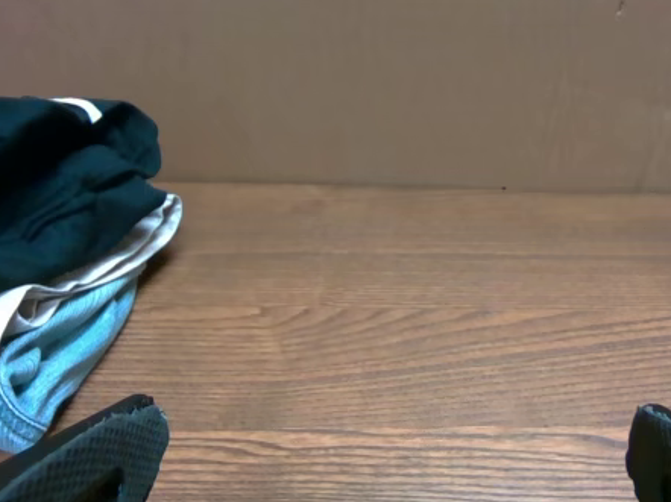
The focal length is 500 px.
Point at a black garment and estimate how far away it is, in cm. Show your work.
Location: (34, 193)
Edge pixels: (37, 99), (37, 282)
Span in pixels = 282 - 99 = 183 px
Physical span ≈ 11.1 cm
Distance from the camera = focal length × physical span / span in pixels = 500 × 11.1 / 183 = 30.3 cm
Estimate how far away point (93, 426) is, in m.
0.076
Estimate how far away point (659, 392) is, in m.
0.337
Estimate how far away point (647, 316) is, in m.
0.412
